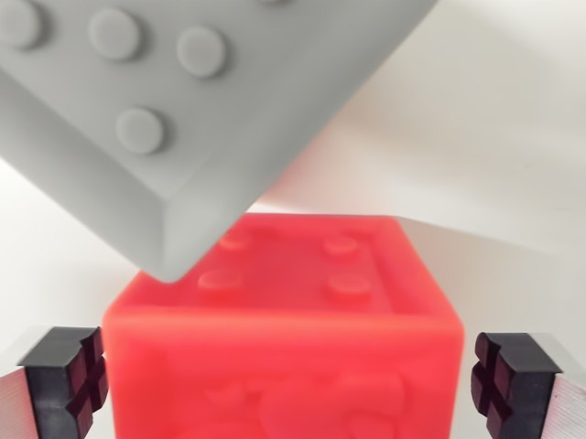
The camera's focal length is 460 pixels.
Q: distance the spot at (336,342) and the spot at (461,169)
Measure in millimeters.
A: 64
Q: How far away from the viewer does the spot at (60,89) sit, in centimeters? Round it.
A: 6
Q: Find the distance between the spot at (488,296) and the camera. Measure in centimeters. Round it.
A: 13
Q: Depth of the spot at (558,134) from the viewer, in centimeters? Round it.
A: 11
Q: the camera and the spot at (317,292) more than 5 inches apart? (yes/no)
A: no
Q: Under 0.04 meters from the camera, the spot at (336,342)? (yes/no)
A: no
